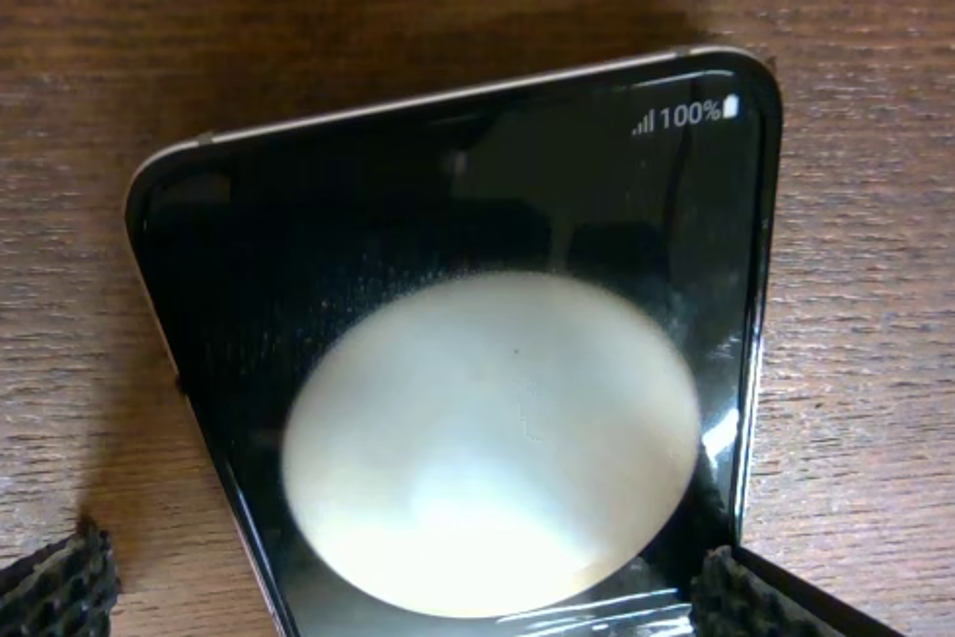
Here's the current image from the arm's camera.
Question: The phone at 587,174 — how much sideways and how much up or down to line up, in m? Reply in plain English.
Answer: 0.02 metres to the right and 0.06 metres up, roughly.

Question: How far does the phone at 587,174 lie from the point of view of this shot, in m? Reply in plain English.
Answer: It's roughly 0.07 metres from the lens.

